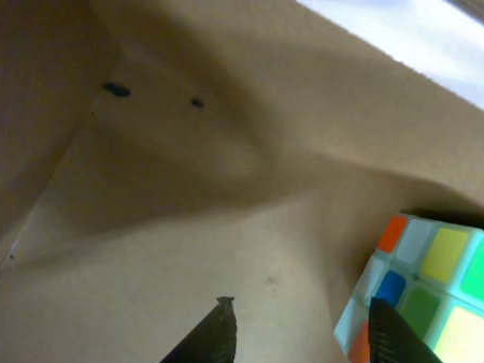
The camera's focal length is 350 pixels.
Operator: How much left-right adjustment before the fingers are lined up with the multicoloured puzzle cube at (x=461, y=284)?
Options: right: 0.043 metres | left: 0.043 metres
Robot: right: 0.043 metres
